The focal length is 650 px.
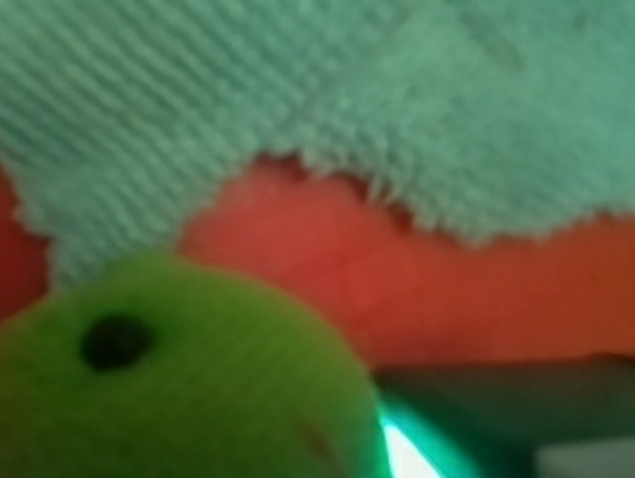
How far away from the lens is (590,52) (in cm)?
9.9

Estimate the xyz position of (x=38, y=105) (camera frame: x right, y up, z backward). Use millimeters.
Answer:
(-32, 16, -72)

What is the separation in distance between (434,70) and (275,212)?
29 millimetres

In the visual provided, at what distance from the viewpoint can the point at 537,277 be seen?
10.5cm

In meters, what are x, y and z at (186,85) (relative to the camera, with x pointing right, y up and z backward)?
(-0.015, 0.019, -0.078)

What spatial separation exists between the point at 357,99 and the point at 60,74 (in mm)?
38

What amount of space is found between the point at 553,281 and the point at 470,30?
0.133ft

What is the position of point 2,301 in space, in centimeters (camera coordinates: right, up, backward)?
(-3.9, -0.8, -7.6)

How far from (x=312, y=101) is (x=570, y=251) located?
49mm

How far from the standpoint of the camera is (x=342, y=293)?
3.66 inches

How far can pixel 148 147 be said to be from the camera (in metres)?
0.078

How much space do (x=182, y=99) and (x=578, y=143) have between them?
0.195 feet

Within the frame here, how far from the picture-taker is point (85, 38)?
7.2 cm

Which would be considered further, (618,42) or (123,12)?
(618,42)

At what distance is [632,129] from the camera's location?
0.106m

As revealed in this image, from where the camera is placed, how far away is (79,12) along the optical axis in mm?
71

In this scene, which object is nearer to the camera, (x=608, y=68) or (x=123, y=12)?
(x=123, y=12)

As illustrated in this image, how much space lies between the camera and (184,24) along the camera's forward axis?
76mm

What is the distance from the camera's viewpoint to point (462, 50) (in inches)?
3.61

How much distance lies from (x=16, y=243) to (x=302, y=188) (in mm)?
38
